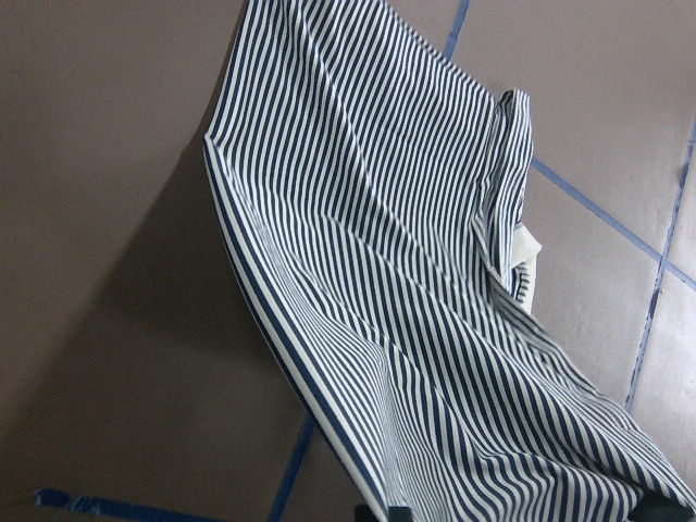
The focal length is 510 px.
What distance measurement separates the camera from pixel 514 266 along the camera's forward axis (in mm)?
485

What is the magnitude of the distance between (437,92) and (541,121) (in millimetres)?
139

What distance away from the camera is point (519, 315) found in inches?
18.02

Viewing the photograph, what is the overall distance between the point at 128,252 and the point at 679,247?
0.647m

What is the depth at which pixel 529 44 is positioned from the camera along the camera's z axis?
51.1cm

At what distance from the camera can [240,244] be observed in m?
0.298

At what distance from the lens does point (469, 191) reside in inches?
17.72

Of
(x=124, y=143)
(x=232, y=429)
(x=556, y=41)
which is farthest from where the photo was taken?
(x=556, y=41)

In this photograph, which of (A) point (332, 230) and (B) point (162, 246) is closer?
(B) point (162, 246)

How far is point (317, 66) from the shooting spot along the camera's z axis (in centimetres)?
38.1

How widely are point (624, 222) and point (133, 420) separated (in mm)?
550

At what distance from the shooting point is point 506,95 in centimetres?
48.5

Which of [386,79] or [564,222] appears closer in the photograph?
[386,79]

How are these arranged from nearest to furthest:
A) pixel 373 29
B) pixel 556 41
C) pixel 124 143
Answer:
pixel 124 143 → pixel 373 29 → pixel 556 41

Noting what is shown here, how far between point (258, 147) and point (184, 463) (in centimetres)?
22.4

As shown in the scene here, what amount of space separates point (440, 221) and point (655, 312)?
35.9 centimetres

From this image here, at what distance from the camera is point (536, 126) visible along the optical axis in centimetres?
51.4

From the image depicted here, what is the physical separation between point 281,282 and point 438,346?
6.21 inches

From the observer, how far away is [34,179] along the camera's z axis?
0.985 feet

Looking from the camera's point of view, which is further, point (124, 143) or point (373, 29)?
point (373, 29)

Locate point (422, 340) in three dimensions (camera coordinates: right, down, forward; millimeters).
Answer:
(58, 60, 395)

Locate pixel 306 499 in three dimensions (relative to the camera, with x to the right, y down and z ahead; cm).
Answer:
(-3.2, 17.7, 38.0)

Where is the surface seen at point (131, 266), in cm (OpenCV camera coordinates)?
(-14.0, 0.2, 32.6)
